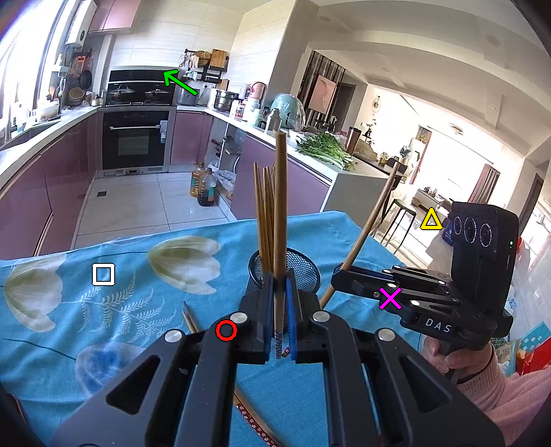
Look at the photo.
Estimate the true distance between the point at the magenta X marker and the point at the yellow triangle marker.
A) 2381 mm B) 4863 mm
B
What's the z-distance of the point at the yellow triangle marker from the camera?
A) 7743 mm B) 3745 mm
B
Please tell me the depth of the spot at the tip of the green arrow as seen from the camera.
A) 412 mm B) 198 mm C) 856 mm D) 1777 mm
D
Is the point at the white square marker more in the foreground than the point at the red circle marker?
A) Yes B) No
B
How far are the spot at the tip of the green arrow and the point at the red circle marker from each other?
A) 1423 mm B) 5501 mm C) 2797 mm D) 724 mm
C
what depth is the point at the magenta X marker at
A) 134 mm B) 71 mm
A
